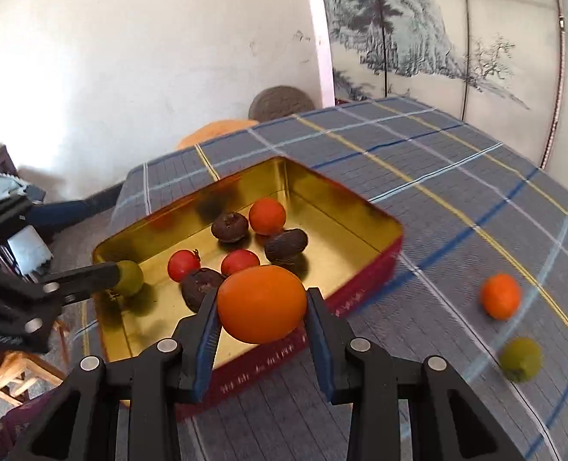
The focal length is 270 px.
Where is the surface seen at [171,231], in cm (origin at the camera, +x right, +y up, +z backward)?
(-12.0, -0.2, -26.8)

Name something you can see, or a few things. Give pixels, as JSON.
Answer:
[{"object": "green fruit", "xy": [519, 358]}, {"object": "orange fruit", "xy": [500, 295]}]

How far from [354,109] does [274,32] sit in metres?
1.267

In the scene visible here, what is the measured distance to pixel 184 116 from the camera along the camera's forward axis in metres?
1.462

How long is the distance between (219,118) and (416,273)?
163.4cm

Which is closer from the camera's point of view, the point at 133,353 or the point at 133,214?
the point at 133,353

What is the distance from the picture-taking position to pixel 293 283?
0.108 metres

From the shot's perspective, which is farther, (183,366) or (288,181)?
(288,181)

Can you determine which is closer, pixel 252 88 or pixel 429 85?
pixel 429 85

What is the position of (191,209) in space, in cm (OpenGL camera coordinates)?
(-9.7, 2.2, -26.9)

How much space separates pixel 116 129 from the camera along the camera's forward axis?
4.311 feet

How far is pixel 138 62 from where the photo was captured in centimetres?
113.7

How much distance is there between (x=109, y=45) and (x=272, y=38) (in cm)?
100.7

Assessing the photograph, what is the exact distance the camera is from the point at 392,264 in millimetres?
202

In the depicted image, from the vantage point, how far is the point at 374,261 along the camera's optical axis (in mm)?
174

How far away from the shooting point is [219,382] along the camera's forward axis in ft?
0.443

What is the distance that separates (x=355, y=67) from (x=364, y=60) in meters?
0.104

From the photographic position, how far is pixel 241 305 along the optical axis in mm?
100
